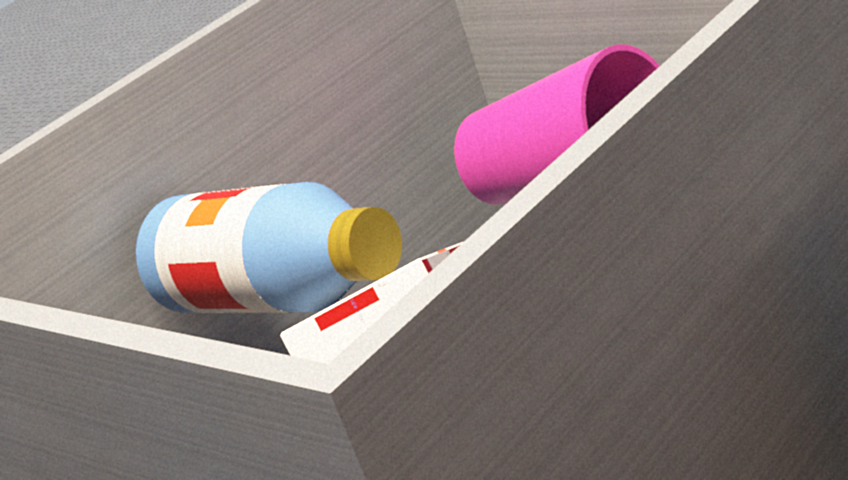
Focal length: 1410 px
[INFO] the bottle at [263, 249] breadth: 53 mm
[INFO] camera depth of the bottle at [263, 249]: 584 mm
